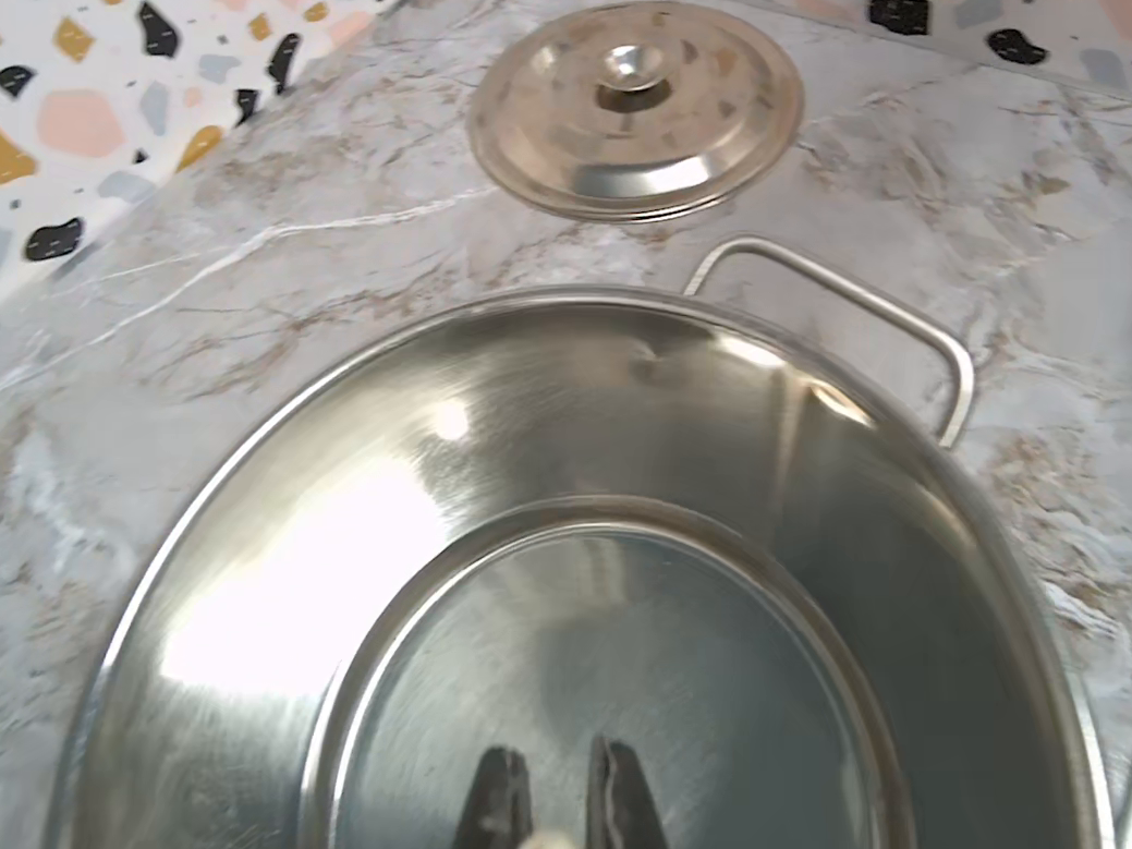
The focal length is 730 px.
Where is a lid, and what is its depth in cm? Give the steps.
Location: (636, 109)
Endpoints: (468, 124), (801, 98)
Apparent size = √((801 − 468)² + (124 − 98)²) = 334 px
Actual size ≈ 25.9 cm
Depth = focal length × actual size / apparent size = 730 × 25.9 / 334 = 56.6 cm
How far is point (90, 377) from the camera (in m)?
0.490
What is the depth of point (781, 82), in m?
0.571
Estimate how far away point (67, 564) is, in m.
0.414
